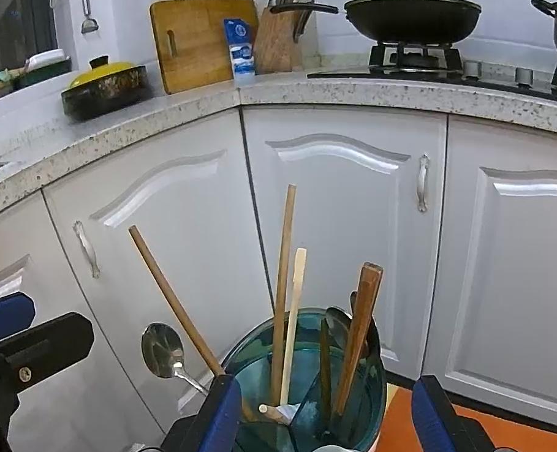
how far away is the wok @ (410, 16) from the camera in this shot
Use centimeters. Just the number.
68.5

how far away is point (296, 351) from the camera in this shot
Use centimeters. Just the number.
27.5

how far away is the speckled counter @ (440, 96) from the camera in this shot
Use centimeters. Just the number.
53.5

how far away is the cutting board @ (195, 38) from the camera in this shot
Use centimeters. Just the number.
97.9

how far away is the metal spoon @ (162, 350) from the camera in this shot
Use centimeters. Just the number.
20.4

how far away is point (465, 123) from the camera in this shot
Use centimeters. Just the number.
54.6

